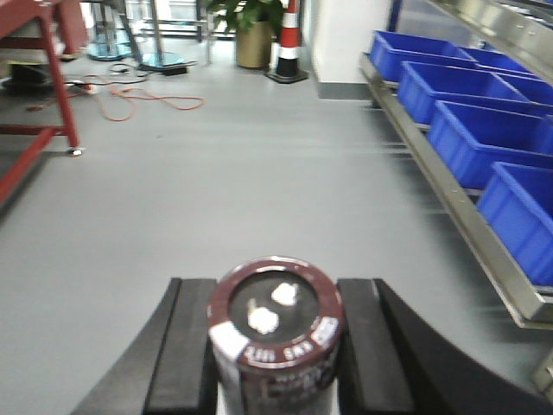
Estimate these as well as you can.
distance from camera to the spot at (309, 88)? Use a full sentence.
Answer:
Looking through the camera, the spot at (309, 88) is about 2.84 metres away.
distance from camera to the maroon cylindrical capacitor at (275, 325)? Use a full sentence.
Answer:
Looking through the camera, the maroon cylindrical capacitor at (275, 325) is about 0.10 metres away.
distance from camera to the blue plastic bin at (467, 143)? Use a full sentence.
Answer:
Looking through the camera, the blue plastic bin at (467, 143) is about 1.43 metres away.
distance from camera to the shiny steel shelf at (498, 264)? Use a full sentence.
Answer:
Looking through the camera, the shiny steel shelf at (498, 264) is about 1.25 metres away.
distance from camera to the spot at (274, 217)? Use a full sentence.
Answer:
Looking through the camera, the spot at (274, 217) is about 1.81 metres away.
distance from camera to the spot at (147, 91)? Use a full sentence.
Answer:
Looking through the camera, the spot at (147, 91) is about 2.76 metres away.
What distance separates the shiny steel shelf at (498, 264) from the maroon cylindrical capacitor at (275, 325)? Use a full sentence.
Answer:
As the crow flies, the shiny steel shelf at (498, 264) to the maroon cylindrical capacitor at (275, 325) is 1.33 metres.
